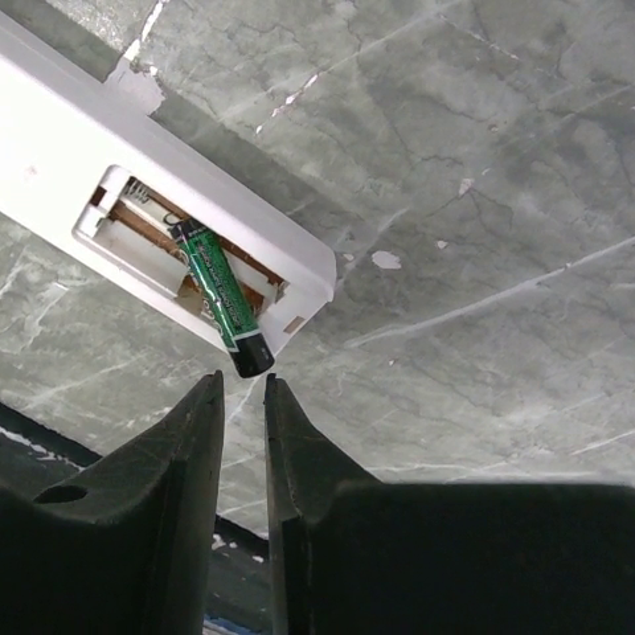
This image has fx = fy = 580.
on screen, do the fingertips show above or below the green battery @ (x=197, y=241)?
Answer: below
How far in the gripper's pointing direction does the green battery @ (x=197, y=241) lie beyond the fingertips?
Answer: around 2.0 cm
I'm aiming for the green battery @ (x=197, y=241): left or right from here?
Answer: left
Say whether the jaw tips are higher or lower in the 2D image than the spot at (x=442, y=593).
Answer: higher
